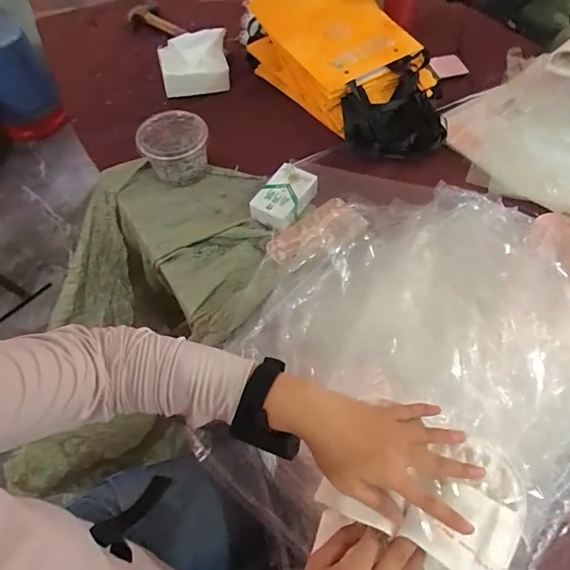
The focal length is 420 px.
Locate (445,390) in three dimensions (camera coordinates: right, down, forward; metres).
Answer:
(0.188, 0.123, 0.483)

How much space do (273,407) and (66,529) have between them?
0.167m

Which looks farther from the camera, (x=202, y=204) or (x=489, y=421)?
(x=202, y=204)

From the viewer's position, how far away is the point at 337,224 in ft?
2.145

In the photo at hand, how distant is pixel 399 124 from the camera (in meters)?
0.731

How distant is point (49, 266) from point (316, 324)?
112.3 cm

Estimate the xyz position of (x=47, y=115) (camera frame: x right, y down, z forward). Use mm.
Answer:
(-873, -626, 1610)

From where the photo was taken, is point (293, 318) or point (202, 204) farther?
point (202, 204)

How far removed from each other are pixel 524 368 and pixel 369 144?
1.448 ft

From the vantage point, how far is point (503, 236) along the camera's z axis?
58.2 cm

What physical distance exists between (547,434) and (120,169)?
731mm

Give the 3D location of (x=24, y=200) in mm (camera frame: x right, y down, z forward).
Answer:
(-880, -285, 1480)

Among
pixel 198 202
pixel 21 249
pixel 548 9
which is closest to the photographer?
pixel 198 202

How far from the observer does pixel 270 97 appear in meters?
0.877

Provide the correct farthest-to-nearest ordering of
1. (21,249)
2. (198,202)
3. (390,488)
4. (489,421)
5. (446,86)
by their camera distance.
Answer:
(21,249), (446,86), (198,202), (489,421), (390,488)

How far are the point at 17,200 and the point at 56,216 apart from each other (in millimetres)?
144

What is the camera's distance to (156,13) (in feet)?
3.136

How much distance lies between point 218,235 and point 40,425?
1.269 feet

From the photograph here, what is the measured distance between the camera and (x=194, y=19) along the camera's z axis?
1056 mm

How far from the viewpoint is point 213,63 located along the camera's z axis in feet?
2.677

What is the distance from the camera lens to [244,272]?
0.635 m

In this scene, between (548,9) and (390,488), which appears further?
(548,9)

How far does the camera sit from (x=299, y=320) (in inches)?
21.99
